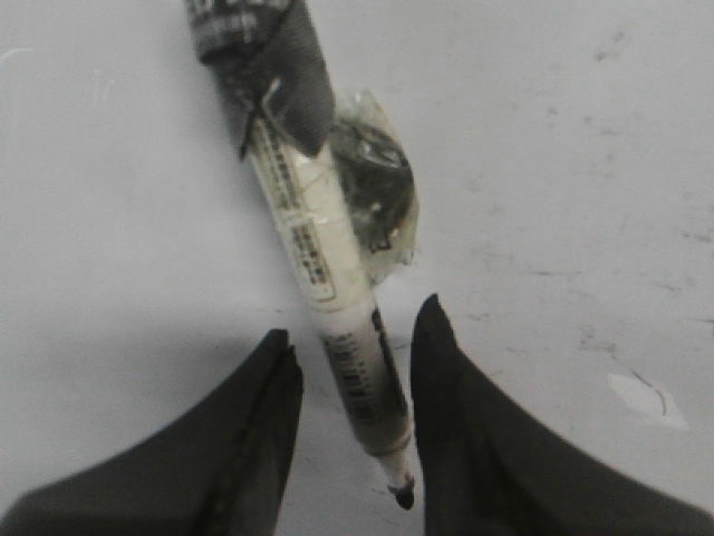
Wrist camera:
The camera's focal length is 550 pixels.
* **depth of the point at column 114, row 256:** 6 inches
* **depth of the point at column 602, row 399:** 6 inches
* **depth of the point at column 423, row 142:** 5 inches
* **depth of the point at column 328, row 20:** 5 inches
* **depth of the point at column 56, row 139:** 6 inches
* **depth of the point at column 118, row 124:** 6 inches
